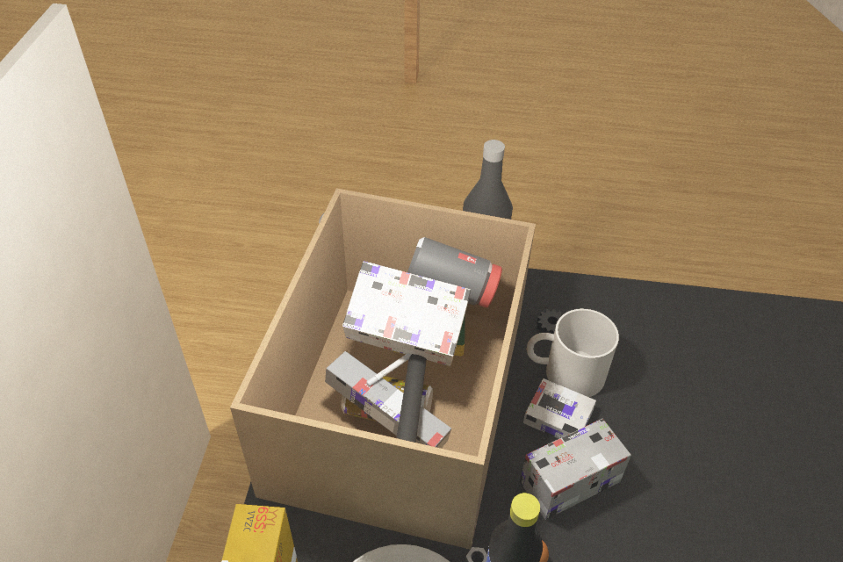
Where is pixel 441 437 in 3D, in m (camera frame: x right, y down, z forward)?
(0.026, 0.208, 1.052)

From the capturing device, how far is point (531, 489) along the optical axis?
107.6cm

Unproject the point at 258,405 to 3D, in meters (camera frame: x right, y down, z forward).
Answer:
(-0.204, 0.156, 0.996)

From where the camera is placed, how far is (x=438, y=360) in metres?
1.104

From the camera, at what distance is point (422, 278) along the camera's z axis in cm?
109.3

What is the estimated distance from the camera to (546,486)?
3.365 ft

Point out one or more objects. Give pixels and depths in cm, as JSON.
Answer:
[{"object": "box", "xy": [406, 313], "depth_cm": 107.7}, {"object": "mug", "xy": [582, 340], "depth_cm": 123.9}]

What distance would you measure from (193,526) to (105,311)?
69.9cm

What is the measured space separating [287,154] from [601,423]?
191.4 centimetres

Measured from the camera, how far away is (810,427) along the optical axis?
1.177m

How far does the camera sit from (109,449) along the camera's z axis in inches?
56.21

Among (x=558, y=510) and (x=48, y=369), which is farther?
(x=48, y=369)

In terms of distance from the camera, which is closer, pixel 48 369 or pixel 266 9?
pixel 48 369

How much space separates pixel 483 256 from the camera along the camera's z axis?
1.204 m

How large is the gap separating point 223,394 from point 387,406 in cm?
111.5

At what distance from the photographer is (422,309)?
3.540 ft

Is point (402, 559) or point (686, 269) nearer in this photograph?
point (402, 559)

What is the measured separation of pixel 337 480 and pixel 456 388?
0.282m
